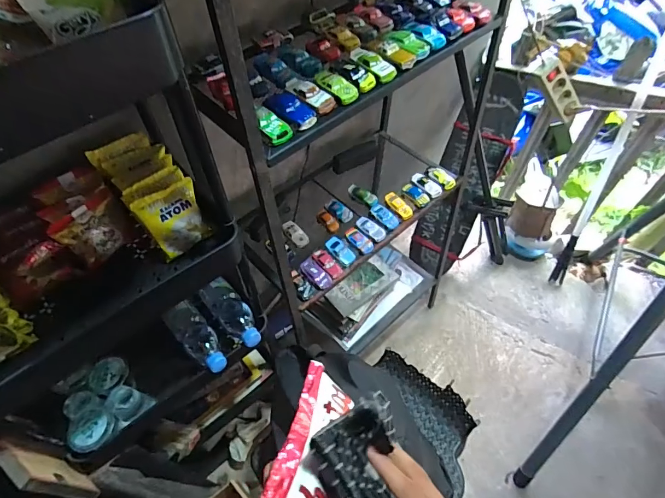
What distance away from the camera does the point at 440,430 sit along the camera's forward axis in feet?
2.920

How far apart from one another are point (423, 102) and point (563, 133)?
1.487 metres

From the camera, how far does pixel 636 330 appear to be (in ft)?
3.139

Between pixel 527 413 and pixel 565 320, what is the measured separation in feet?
1.367

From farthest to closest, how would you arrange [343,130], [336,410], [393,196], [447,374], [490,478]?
[447,374] → [490,478] → [343,130] → [393,196] → [336,410]

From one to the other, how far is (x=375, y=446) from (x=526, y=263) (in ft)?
5.178

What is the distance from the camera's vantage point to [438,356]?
1.432m

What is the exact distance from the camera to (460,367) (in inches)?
55.67

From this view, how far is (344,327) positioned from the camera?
1.206 m

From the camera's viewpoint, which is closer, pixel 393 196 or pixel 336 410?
pixel 336 410

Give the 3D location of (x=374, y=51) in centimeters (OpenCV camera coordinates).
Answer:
(6.6, -31.4, 62.1)

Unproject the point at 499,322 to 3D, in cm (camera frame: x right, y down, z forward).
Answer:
(63.4, 28.1, 152.1)

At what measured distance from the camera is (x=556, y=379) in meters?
1.392

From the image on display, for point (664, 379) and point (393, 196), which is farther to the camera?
point (664, 379)

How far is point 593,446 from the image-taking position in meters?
1.247

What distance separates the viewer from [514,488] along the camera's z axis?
3.907 feet

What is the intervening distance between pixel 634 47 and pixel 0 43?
1535 millimetres

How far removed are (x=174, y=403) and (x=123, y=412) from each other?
0.245 m

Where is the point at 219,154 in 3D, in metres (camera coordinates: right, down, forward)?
(-0.262, -0.217, 0.882)

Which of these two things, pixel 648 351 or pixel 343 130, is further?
pixel 648 351

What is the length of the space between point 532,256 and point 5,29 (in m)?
1.764

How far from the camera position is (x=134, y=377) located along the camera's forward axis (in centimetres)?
75.7

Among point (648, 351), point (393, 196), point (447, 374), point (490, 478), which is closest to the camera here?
point (393, 196)
